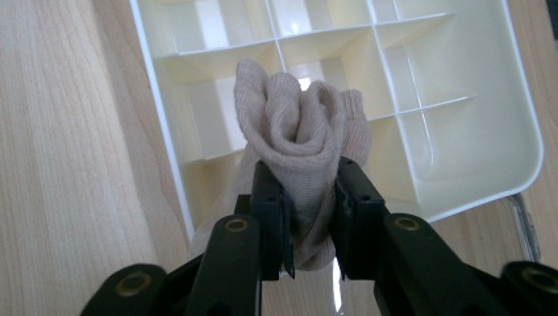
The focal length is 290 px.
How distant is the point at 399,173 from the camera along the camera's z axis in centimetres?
19.2

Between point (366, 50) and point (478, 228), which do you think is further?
point (478, 228)

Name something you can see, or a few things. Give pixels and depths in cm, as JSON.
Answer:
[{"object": "rolled beige sock", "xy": [299, 134], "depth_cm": 8.7}]

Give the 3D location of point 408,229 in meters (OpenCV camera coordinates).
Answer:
(0.030, 0.017, 0.067)

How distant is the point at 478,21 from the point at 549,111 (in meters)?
0.160

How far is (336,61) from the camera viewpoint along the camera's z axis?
8.61 inches

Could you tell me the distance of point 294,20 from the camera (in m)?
0.217

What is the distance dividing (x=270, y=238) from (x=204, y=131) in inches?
5.49

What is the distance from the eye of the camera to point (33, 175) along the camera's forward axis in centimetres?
17.5

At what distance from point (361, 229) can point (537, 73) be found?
0.313 meters

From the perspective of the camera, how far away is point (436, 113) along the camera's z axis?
0.733 feet

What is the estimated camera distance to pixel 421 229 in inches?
2.61

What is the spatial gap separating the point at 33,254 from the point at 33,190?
39 millimetres

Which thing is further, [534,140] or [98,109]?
[98,109]

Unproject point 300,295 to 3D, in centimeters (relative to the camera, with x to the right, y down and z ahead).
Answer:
(1.6, 9.9, 20.6)

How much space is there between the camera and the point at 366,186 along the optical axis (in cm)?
7.8

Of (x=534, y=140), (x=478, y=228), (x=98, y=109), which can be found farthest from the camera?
(x=478, y=228)

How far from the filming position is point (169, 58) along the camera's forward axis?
162 millimetres
